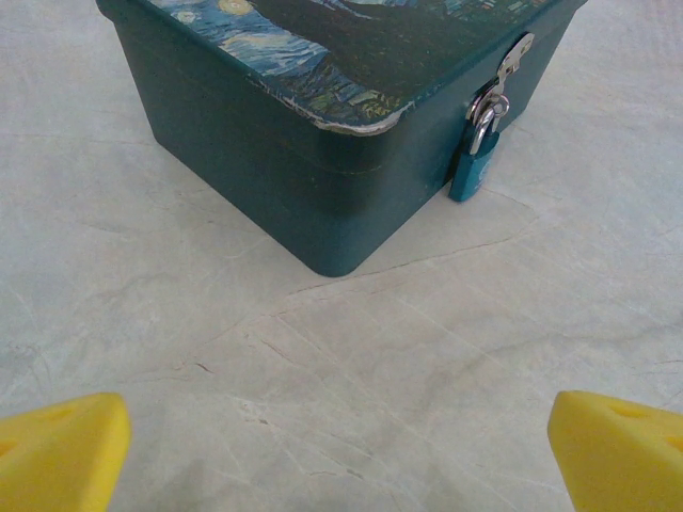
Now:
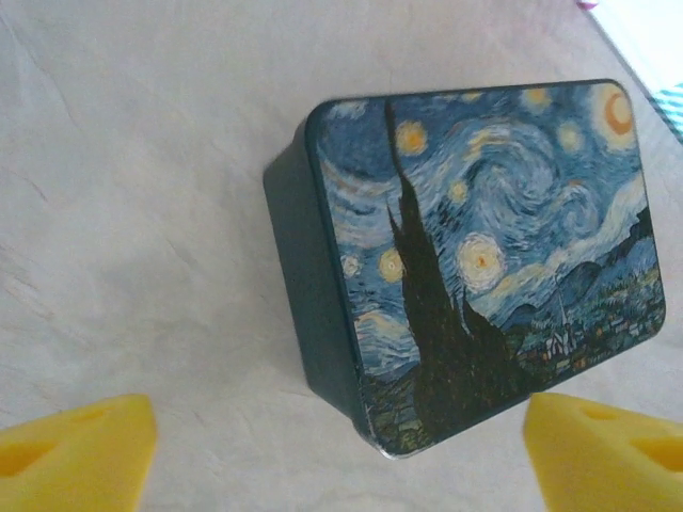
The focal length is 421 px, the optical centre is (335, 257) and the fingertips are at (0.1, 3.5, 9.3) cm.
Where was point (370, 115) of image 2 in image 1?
out of view
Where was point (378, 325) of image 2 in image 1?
[253, 42]
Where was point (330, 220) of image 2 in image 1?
out of view
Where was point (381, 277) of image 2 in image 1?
[229, 14]
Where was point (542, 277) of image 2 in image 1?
out of view
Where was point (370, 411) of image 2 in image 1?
[296, 100]
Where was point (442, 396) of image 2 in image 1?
[384, 65]
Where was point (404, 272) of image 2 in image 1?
[254, 4]
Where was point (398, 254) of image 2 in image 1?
out of view
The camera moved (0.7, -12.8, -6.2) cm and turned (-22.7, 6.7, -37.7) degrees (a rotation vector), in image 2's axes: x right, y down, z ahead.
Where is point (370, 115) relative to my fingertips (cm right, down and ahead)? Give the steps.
In image 1: out of view, so can't triangulate
Depth by eye ~ 14.5 cm
Right of the camera = (x - centre x) * depth / focal length = (370 - 335) * 14.5 / 421 = 1.2 cm
Down from the camera = (y - centre y) * depth / focal length = (115 - 257) * 14.5 / 421 = -4.9 cm
From the fingertips = (right, down, depth) - fingertips = (1.2, -4.9, 14.5) - (0.1, 3.5, 9.3) = (1.1, -8.4, 5.2) cm
Between the fingers? no
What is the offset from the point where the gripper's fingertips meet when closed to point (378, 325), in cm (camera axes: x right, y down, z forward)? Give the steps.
In image 1: (253, 42)
Lens distortion: small
Without the rotation = (253, 42) rotated by (22.7, -6.7, 37.7) degrees = (441, -260)
Shift in y = -260 - 325 = -585 px
Pixels from centre = -260 - 257 = -517 px
Depth = (focal length * move down - pixels from centre * move ahead) / shift = (421 * (-12.8) - (-517) * (-6.2)) / (-585) = (-5388.8 - 3205.4) / (-585) = -8594.2 / (-585) = 14.7 cm
Right of the camera = (x - centre x) * depth / focal length = (378 - 335) * 14.7 / 421 = 1.5 cm
Down from the camera = (y - centre y) * depth / focal length = (325 - 257) * 14.7 / 421 = 2.4 cm
From the fingertips = (right, down, depth) - fingertips = (1.5, 2.4, 14.7) - (0.1, 3.5, 9.3) = (1.4, -1.1, 5.4) cm
Between the fingers? no
